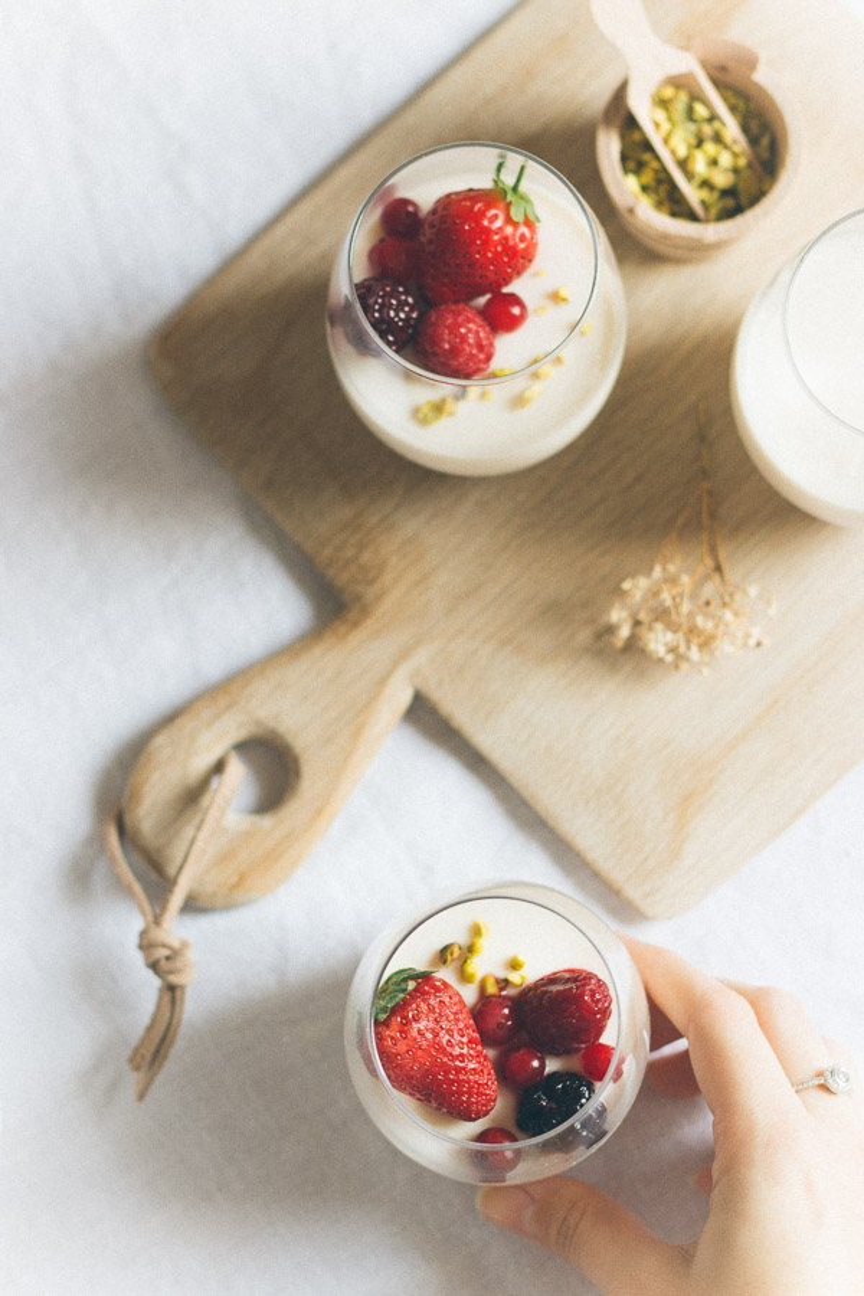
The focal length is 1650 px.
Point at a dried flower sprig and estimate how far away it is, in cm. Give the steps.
Location: (693, 595)
Edge pixels: (678, 667), (702, 408)
Apparent span = sqrt((702 - 678)^2 + (667 - 408)^2) = 260 px
True span: about 7.6 cm
Distance = focal length * true span / apparent span = 1650 * 7.6 / 260 = 48.2 cm
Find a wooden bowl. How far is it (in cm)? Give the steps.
Location: (703, 231)
Edge pixels: (637, 236), (769, 75)
Apparent span = sqrt((769 - 637)^2 + (236 - 75)^2) = 208 px
True span: about 6.0 cm
Distance = focal length * true span / apparent span = 1650 * 6.0 / 208 = 47.6 cm
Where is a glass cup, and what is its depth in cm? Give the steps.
Location: (523, 359)
Edge pixels: (451, 471), (529, 154)
Apparent span = sqrt((529 - 451)^2 + (471 - 154)^2) = 326 px
True span: about 9.1 cm
Distance = focal length * true span / apparent span = 1650 * 9.1 / 326 = 46.1 cm
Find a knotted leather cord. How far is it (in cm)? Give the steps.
Location: (160, 925)
Edge pixels: (140, 1100), (229, 752)
Apparent span = sqrt((229 - 140)^2 + (1100 - 752)^2) = 359 px
True span: about 10.5 cm
Distance = focal length * true span / apparent span = 1650 * 10.5 / 359 = 48.3 cm
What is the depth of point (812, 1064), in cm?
46.1
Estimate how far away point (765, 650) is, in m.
0.49
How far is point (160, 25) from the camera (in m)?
0.52
